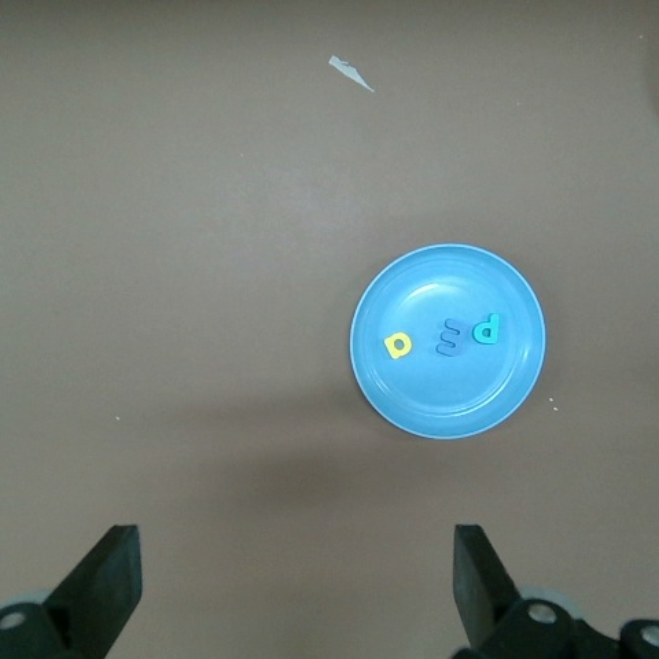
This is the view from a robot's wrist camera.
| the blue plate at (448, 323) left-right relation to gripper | Right |
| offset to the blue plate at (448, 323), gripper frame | 129 mm right, 41 mm up, 388 mm forward |
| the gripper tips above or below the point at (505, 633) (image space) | Above |
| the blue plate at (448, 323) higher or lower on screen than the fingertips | Higher |
